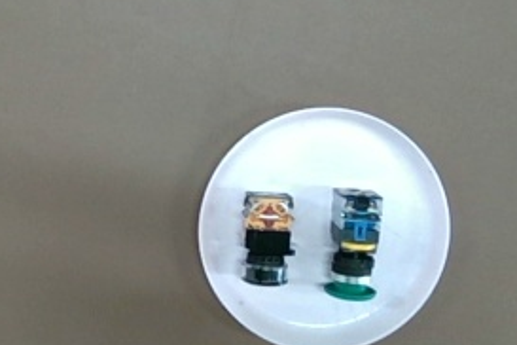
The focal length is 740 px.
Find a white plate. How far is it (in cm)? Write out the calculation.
Location: (303, 152)
Endpoints: (199, 230), (449, 230)
Size in pixels = 449 - 199 = 250 px
True size ≈ 18.4 cm
Depth = focal length × true size / size in pixels = 740 × 18.4 / 250 = 54.5 cm
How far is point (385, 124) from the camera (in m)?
0.53
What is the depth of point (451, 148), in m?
0.55
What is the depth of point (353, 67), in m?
0.55
